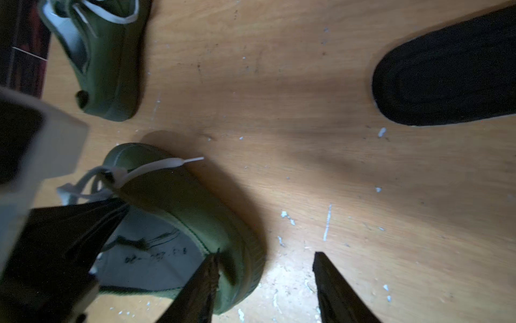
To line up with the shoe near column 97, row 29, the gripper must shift left.
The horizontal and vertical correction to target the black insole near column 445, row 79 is 13.3cm right and 7.9cm up.
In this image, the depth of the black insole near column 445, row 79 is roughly 13.0cm.
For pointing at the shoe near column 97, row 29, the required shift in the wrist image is up.
